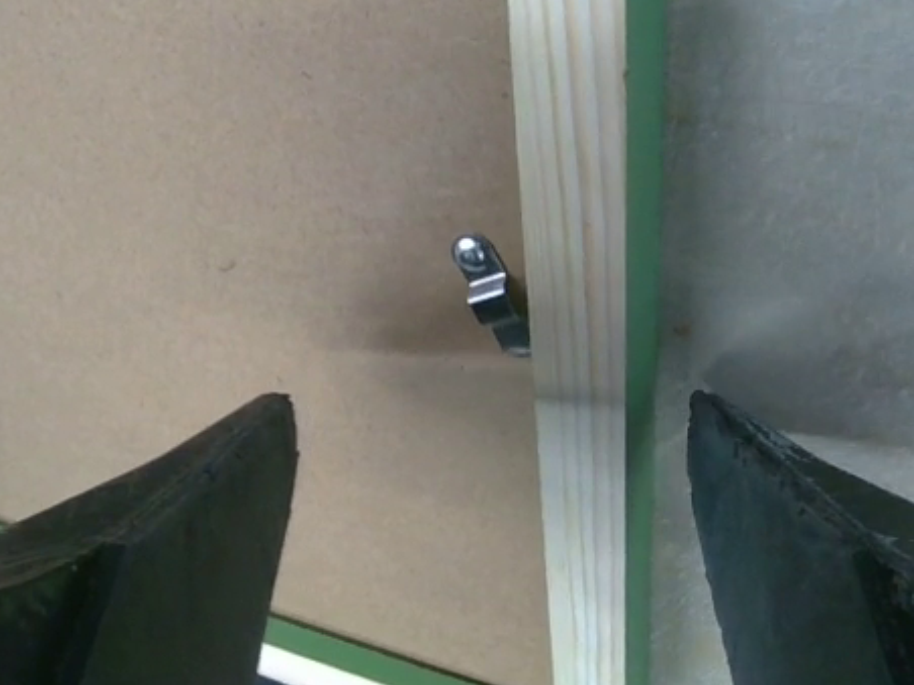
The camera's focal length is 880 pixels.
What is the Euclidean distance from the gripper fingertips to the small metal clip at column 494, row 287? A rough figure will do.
0.02 metres
